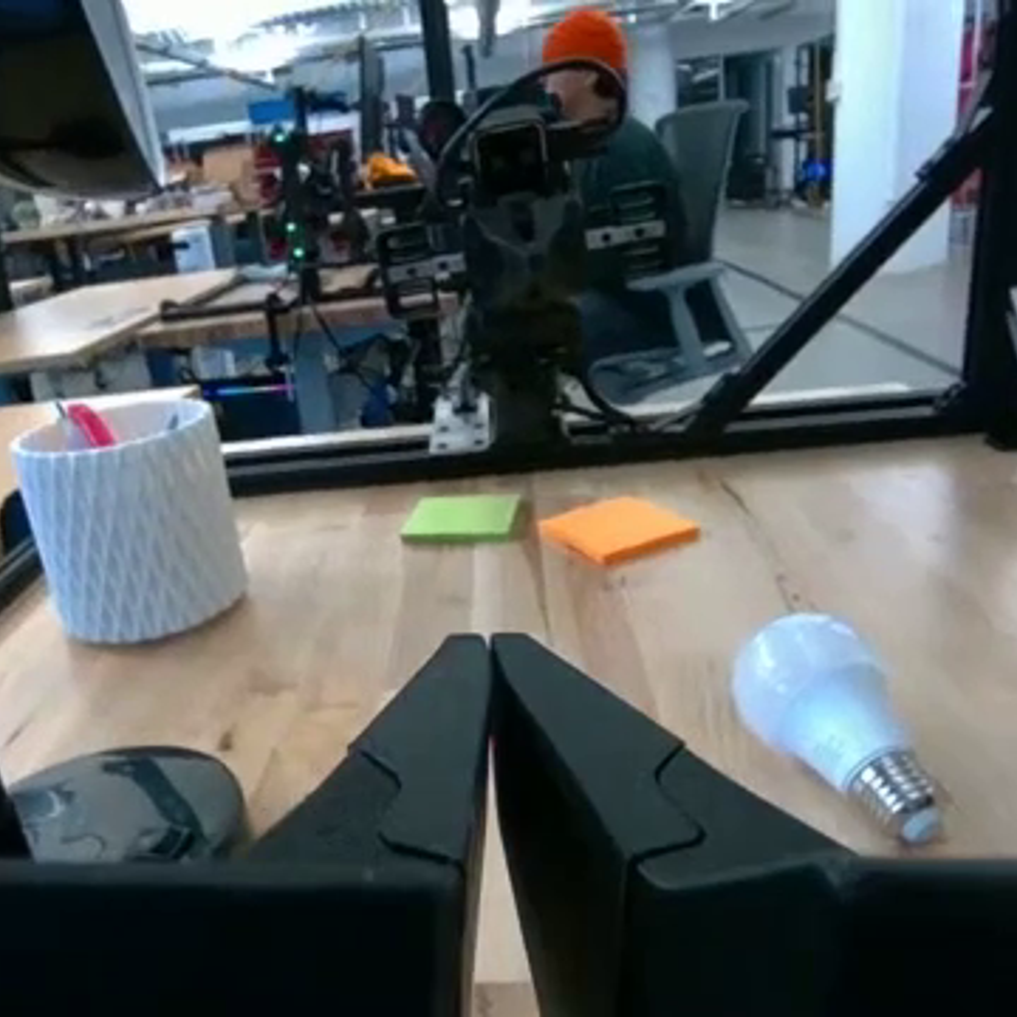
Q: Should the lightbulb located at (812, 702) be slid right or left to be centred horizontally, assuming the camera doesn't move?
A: left
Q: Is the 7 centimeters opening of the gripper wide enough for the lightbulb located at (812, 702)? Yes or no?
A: yes
